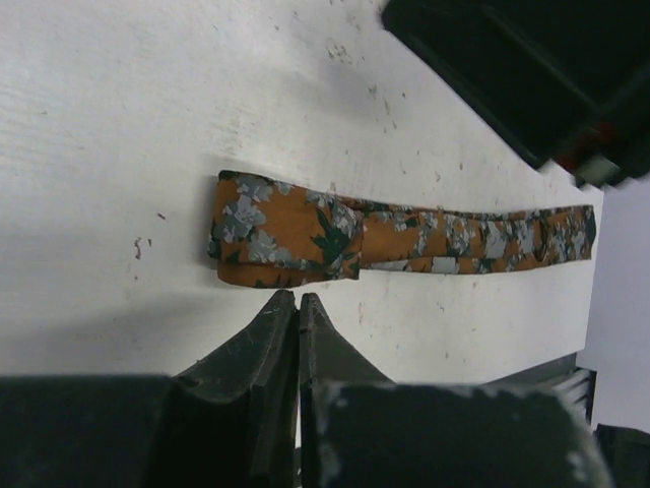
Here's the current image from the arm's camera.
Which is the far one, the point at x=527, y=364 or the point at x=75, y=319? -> point at x=527, y=364
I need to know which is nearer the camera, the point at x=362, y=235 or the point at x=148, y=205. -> point at x=148, y=205
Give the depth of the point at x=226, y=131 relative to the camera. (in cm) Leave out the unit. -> 20.0
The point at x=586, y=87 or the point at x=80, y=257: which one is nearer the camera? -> point at x=586, y=87
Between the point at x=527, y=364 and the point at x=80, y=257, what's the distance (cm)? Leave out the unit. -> 50.9
